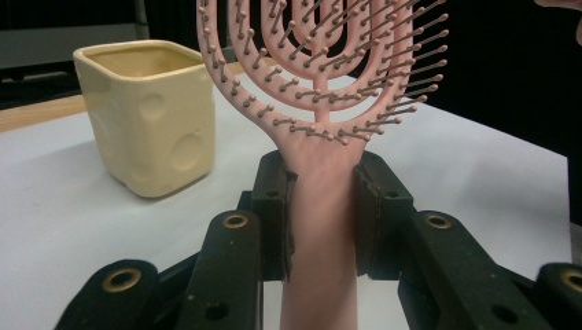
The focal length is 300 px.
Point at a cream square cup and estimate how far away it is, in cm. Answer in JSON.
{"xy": [144, 79], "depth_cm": 19.5}
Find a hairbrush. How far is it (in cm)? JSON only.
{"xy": [330, 37], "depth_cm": 8.2}
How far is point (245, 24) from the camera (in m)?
0.08
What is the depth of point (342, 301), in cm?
9.3
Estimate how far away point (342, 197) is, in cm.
9.3
